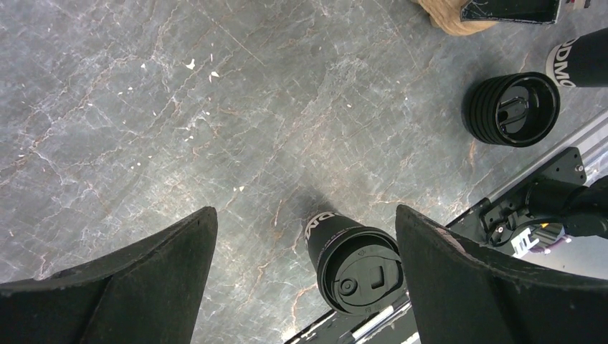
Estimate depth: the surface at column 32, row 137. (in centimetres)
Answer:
29.8 cm
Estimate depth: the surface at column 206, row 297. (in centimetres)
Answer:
37.1 cm
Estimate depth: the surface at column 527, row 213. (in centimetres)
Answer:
47.1 cm
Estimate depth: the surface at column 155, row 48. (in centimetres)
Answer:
31.3 cm
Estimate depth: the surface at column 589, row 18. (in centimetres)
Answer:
45.8 cm
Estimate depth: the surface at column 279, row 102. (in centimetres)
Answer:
35.6 cm
